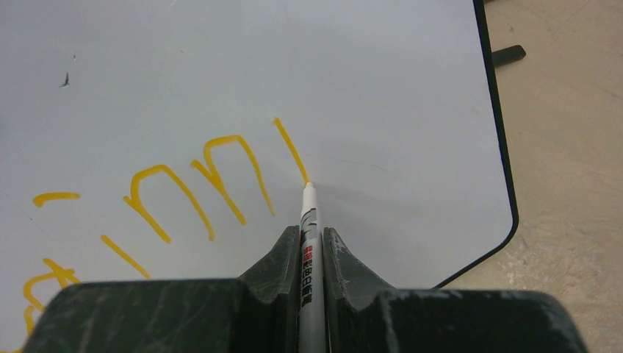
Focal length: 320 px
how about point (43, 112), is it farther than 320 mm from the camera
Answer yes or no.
No
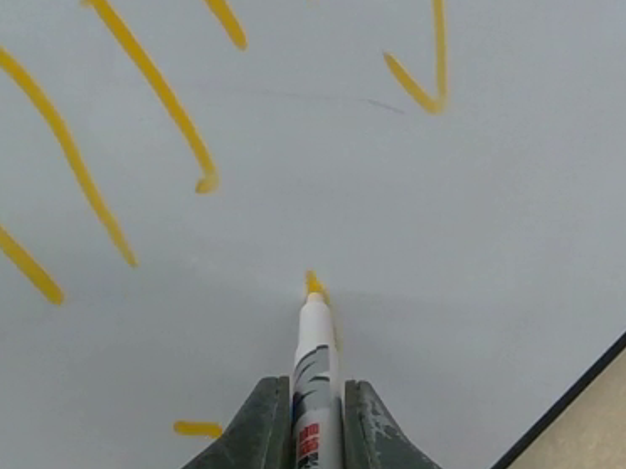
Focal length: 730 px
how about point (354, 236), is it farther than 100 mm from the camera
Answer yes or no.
Yes
